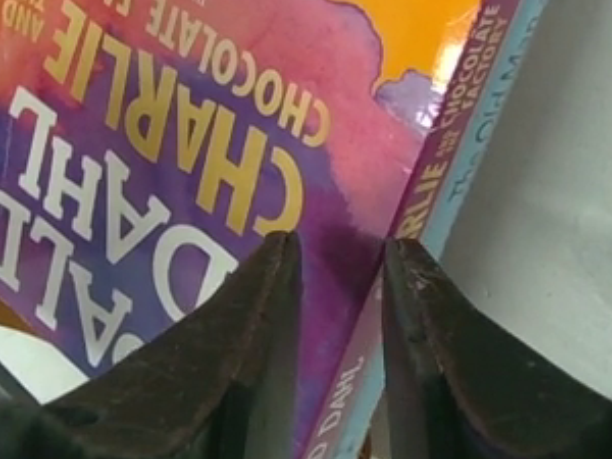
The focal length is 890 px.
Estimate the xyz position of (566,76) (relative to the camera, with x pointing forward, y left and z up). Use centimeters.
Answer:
(17.3, -5.3, 3.1)

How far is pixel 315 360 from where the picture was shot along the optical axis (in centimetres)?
16.7

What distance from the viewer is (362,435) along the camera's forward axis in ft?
0.626

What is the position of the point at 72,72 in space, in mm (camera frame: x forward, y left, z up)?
(191, 50, 34)

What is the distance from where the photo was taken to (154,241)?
188 mm

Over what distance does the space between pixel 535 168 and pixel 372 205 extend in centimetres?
5.0

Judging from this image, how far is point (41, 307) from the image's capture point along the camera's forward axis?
218mm

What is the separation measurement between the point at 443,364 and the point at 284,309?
4.5 cm

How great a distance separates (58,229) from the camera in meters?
0.206

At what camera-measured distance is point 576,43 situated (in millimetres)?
170

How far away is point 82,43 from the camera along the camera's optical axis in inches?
7.34

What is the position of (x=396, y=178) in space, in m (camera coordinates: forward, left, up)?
(0.146, -0.015, 0.009)

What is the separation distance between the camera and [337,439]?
184mm

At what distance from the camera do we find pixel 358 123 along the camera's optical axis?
0.148 m
